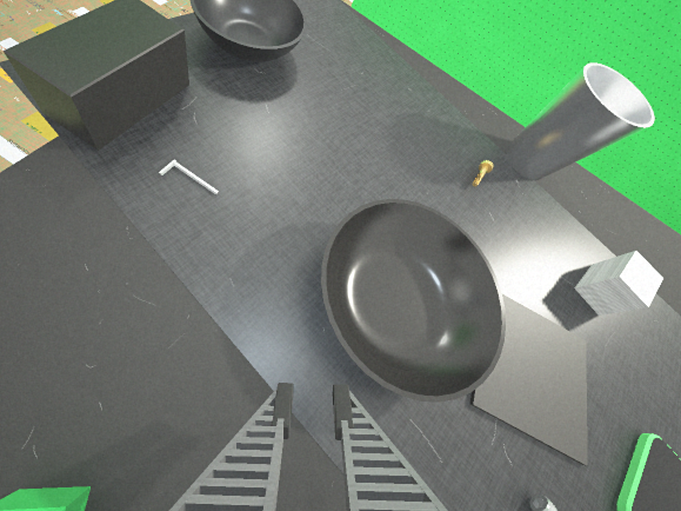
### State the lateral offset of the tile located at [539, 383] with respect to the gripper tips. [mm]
right: 162

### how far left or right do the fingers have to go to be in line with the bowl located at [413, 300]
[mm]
right: 71

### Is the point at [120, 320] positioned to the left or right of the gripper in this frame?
left

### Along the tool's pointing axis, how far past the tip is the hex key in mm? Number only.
93

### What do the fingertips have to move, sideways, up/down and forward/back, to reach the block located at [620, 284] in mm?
right: 243, up: 11, forward: 108

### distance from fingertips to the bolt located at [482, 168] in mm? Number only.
259

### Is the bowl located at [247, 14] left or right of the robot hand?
left

